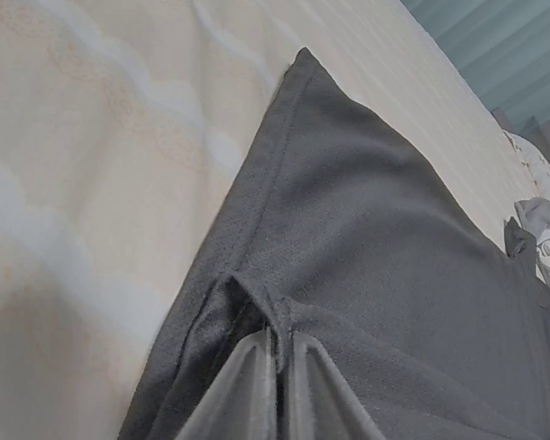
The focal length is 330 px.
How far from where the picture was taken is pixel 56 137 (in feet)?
0.304

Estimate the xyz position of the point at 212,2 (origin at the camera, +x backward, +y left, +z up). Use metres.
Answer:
(-0.179, 0.040, 0.136)

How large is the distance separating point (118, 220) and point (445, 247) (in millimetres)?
230

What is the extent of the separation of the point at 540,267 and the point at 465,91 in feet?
2.003

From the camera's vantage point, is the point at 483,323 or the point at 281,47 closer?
the point at 281,47

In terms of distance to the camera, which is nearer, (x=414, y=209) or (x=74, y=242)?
(x=74, y=242)

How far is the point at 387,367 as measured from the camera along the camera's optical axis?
5.55 inches

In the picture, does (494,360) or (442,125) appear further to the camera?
(442,125)

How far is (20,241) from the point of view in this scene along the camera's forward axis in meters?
0.077

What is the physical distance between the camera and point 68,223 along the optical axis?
0.288 feet

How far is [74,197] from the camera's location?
91 mm

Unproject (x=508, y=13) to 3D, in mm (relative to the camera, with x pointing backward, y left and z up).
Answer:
(-1149, -1108, 925)

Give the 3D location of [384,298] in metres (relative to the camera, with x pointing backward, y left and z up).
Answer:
(-0.169, -0.057, -0.042)

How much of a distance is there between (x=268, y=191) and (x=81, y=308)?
0.281ft

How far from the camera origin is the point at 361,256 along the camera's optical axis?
0.167 metres

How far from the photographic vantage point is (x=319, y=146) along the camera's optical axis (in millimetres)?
178

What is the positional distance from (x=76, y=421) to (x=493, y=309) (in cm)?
32.4

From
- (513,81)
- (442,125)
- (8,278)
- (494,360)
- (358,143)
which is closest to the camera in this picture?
(8,278)

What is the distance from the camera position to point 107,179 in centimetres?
10.1

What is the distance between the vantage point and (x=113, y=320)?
0.088 meters

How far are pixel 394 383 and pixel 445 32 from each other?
1683 mm

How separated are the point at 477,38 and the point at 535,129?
2.329ft

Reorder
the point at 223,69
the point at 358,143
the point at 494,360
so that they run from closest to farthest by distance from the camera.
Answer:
the point at 223,69 → the point at 358,143 → the point at 494,360
